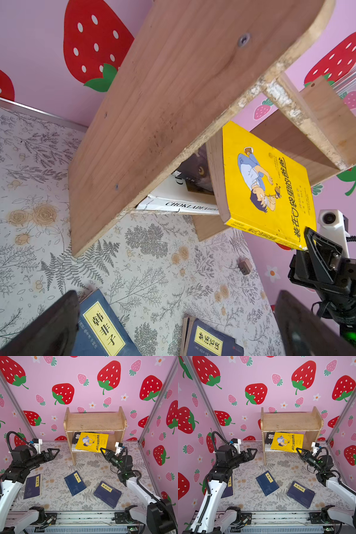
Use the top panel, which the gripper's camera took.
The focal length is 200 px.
Operator: How far would the fingers have to move in a straight line to touch the yellow book at pixel (x=263, y=185) in m? Round it.
Robot: 0.23 metres
Operator: Project the fingertip-to-white book at pixel (x=180, y=201) vector onto the approach axis: how long is it in m? Round it.
Robot: 0.20 metres
